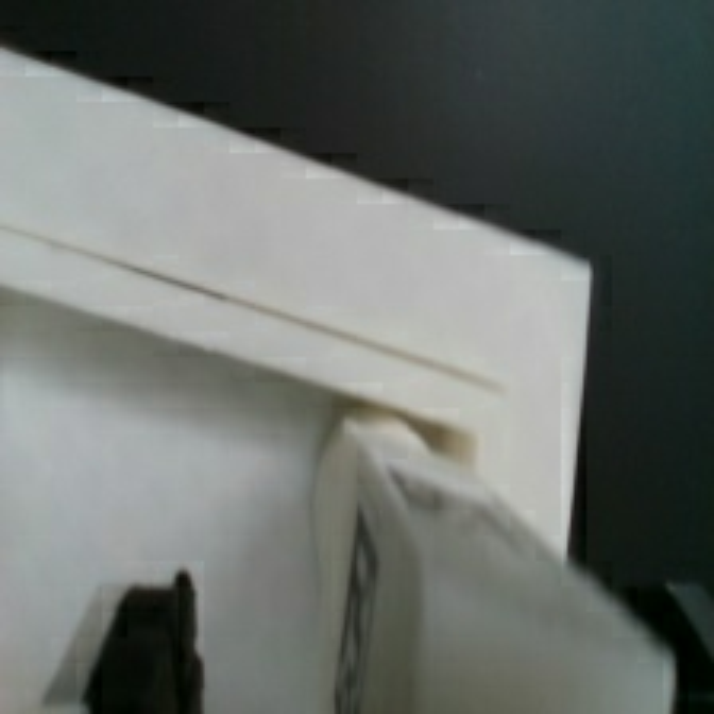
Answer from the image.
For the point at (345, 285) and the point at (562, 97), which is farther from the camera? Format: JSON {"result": "point at (562, 97)"}
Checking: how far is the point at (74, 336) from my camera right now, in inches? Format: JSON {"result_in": 5.1}
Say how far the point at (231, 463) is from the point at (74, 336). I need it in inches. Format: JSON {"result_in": 1.7}
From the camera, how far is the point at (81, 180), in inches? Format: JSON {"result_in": 4.1}
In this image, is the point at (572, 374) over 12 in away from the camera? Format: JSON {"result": false}
